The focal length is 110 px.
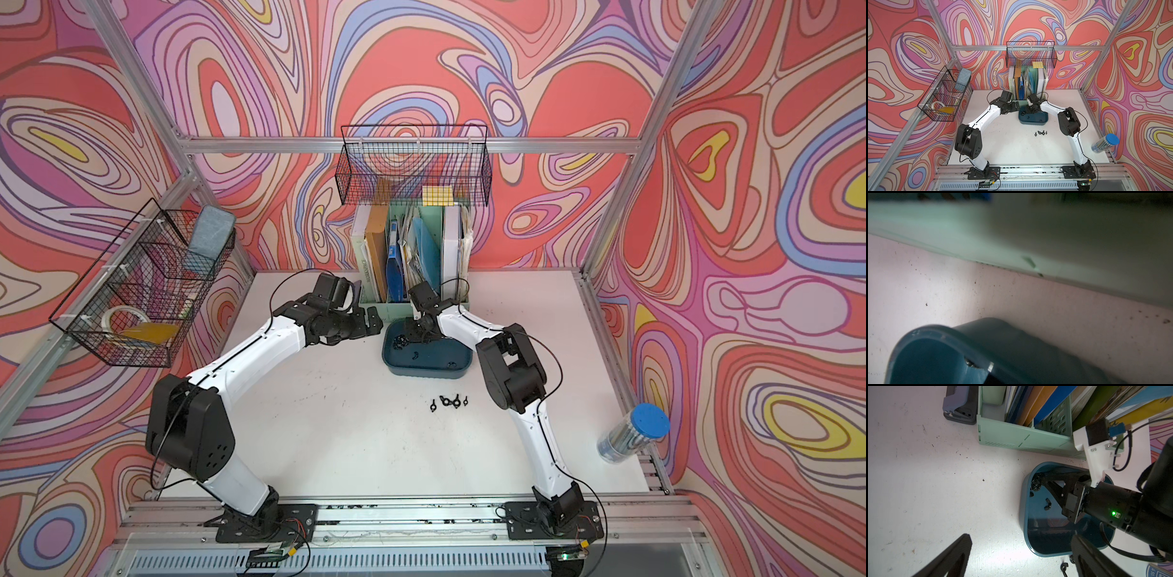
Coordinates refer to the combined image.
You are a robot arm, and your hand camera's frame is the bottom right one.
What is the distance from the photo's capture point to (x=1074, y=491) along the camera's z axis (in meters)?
0.178

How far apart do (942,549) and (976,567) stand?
7.2cm

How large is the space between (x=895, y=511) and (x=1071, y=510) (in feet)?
0.953

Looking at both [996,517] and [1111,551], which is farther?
[1111,551]

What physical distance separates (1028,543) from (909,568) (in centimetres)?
20.1

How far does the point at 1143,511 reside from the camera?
0.444 feet

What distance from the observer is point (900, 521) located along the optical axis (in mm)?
176

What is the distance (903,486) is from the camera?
179mm

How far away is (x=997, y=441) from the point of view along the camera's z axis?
20.4 centimetres

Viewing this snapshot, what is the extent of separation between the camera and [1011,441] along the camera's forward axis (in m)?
0.208

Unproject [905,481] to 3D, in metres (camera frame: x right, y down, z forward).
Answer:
(-0.196, 0.003, 0.180)

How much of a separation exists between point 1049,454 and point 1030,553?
232 millimetres

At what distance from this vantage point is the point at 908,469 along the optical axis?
0.599 feet

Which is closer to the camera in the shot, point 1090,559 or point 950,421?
point 1090,559

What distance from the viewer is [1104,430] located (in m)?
0.146

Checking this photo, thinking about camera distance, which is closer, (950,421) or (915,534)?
(915,534)

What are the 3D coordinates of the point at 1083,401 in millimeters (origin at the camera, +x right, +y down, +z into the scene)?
(114, -134, 195)

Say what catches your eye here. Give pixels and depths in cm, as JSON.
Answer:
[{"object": "mint-green file holder", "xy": [1008, 437], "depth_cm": 19.0}]
